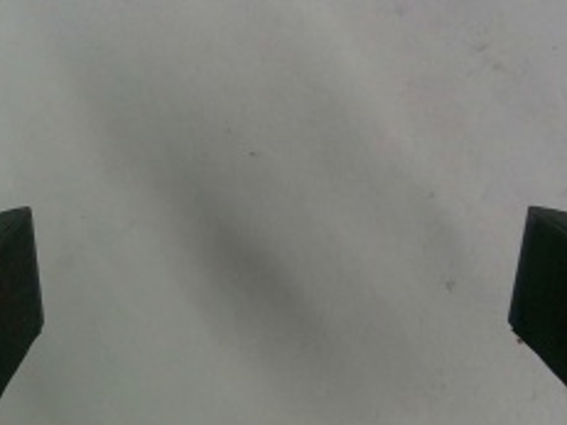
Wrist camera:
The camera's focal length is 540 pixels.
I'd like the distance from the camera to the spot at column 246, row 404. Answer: The camera is 14.5 centimetres from the spot at column 246, row 404.
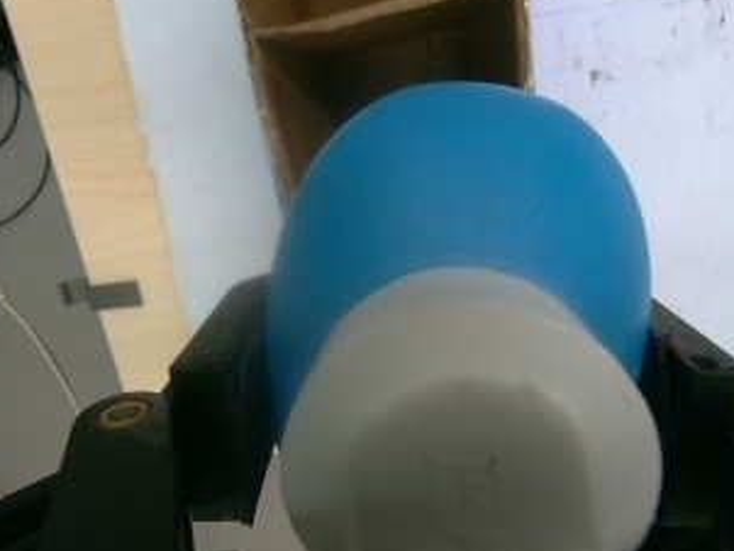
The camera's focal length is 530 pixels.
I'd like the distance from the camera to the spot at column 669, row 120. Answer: The camera is 33.6 centimetres from the spot at column 669, row 120.
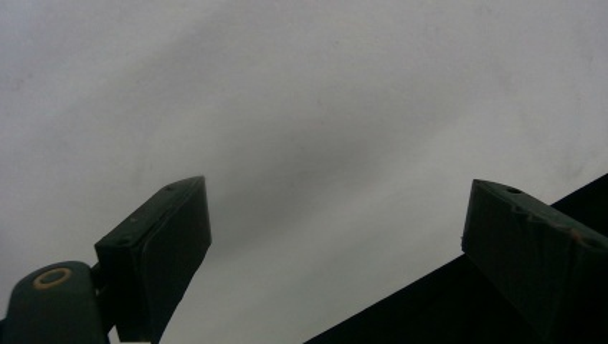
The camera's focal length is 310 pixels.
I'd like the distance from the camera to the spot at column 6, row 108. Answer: The camera is 12.0 centimetres from the spot at column 6, row 108.
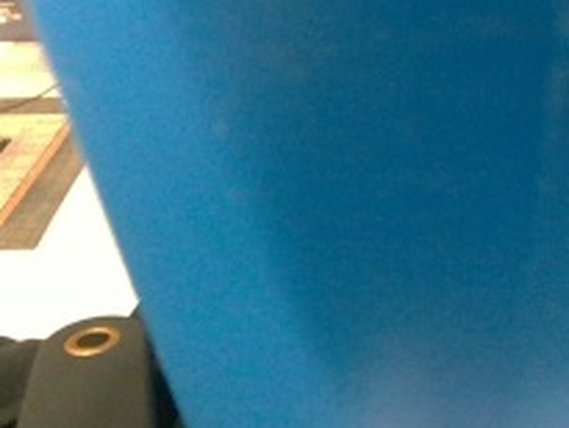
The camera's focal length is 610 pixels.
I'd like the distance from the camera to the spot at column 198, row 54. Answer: The camera is 4.0 centimetres from the spot at column 198, row 54.
